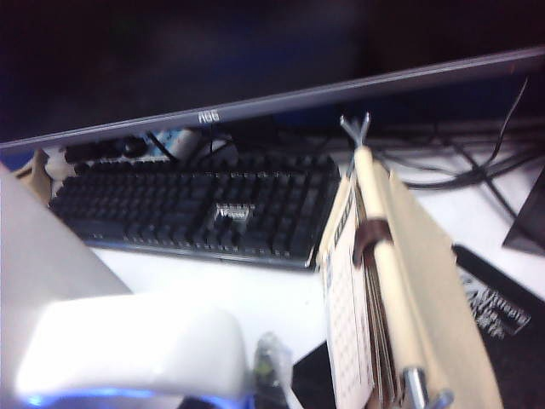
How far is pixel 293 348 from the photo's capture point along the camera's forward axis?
1.147 ft

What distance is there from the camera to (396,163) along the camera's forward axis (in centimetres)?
48.3

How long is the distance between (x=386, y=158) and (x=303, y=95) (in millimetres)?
172

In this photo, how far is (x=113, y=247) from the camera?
0.496 m

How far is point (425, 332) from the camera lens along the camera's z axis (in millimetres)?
198

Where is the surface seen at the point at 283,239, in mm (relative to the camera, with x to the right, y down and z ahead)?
(6, 36, 387)

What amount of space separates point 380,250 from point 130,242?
13.95 inches

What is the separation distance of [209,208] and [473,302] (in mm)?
289

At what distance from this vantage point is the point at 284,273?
0.412 metres

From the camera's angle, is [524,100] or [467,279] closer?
[467,279]

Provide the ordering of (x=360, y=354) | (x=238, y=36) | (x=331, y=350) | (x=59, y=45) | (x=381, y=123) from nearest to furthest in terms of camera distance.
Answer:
(x=360, y=354)
(x=331, y=350)
(x=238, y=36)
(x=59, y=45)
(x=381, y=123)

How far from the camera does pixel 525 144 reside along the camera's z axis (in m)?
0.441

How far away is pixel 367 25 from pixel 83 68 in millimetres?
278

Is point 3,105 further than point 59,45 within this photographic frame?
Yes

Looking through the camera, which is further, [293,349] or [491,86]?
[491,86]

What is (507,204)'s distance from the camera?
1.230 feet

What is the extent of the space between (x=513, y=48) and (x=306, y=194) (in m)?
0.221

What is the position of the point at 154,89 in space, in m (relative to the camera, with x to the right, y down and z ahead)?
(-0.125, -0.116, 0.397)

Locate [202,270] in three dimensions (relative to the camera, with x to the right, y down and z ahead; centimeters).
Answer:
(-8.7, 7.8, 44.8)

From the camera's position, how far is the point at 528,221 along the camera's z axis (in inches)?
14.47

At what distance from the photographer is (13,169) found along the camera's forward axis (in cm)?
75.7

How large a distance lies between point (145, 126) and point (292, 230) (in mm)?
201

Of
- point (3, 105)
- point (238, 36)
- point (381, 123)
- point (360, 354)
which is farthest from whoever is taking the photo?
point (381, 123)
